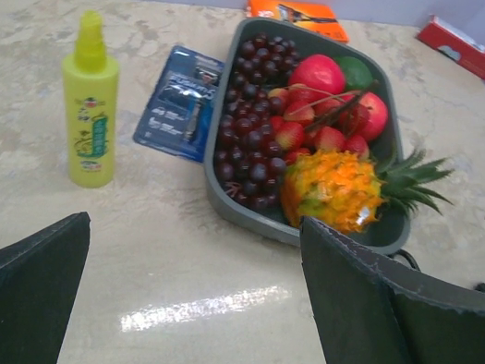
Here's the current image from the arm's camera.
> Would a 30 centimetres advance of the gripper leave its fingertips short of the spot where they're even with the yellow bottle at pixel (90, 70)? Yes or no?
no
> Does the dark fruit bowl at pixel (384, 236) lie within 20 centimetres of the gripper's fingertips in a direct line? Yes or no?
no
> quick one: does the yellow bottle at pixel (90, 70) have to move left or right to line up with the gripper?
right
> Image question: is the yellow bottle at pixel (90, 70) up or down from the dark fruit bowl at pixel (384, 236)?
up
